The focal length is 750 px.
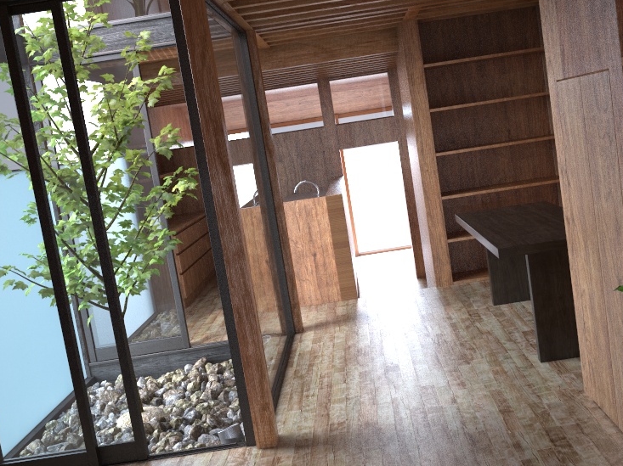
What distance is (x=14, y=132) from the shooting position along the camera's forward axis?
3620mm

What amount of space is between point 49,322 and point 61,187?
66 centimetres

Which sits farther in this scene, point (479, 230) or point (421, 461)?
point (479, 230)

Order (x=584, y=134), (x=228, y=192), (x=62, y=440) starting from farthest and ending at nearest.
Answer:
1. (x=62, y=440)
2. (x=228, y=192)
3. (x=584, y=134)

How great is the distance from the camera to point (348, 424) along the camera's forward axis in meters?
3.86

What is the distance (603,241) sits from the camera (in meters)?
3.08

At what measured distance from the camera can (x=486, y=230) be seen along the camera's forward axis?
4.73m

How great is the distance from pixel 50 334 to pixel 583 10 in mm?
2837

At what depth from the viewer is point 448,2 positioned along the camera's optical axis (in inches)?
222

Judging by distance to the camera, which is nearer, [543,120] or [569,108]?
[569,108]

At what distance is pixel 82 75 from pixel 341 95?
472cm

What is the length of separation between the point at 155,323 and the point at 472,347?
97.9 inches

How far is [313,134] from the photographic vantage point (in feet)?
29.2

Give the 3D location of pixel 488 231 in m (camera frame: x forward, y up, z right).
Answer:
(4.69, 0.01, 1.11)

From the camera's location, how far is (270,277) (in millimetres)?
5070

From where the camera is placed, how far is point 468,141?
265 inches

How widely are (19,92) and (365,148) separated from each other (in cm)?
785

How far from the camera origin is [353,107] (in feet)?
29.2

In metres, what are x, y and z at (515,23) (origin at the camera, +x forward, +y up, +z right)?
(6.58, 1.87, 1.81)

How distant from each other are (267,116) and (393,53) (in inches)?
76.0

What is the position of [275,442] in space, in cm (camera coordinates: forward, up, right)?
(374, -103, -17)

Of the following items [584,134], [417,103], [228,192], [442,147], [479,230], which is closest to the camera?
[584,134]

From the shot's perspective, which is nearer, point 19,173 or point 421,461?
point 421,461
